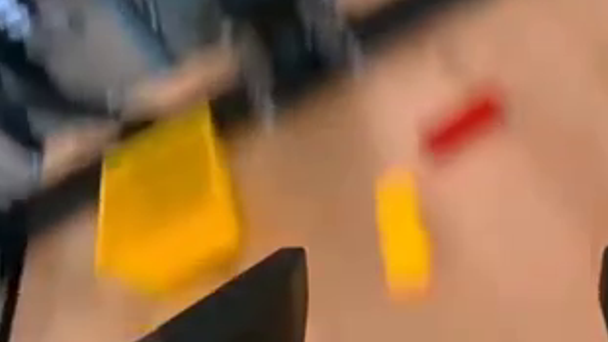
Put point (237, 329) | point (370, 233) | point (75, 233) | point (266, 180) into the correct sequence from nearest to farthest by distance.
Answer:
1. point (237, 329)
2. point (370, 233)
3. point (266, 180)
4. point (75, 233)

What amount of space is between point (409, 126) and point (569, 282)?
0.739 ft

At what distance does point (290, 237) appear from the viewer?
0.53 meters

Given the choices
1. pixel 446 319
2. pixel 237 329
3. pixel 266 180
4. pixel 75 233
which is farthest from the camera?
pixel 75 233

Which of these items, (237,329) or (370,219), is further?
(370,219)

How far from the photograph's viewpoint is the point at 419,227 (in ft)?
1.50

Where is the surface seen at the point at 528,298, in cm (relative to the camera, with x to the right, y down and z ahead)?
(14.2, 8.0, 38.3)

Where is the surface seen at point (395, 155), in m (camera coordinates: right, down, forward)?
(0.081, -0.014, 0.541)

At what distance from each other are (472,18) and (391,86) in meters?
0.12

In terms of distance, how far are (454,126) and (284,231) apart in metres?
0.17

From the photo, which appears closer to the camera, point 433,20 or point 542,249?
point 542,249

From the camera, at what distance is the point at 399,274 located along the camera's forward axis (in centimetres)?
44.1

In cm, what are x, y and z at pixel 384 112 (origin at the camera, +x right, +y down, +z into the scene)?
(7.7, -5.5, 59.1)

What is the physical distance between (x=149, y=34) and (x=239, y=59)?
1319 millimetres

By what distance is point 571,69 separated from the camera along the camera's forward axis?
20.18 inches

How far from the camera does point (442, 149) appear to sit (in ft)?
1.69

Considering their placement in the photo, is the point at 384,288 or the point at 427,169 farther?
the point at 427,169

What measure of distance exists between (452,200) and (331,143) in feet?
0.51

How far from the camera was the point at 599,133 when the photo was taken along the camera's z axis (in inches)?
17.67

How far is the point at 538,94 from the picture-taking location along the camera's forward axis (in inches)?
20.04

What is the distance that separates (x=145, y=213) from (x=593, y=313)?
1.365ft

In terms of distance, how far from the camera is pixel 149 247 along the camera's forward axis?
20.42 inches

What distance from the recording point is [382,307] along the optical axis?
434 mm
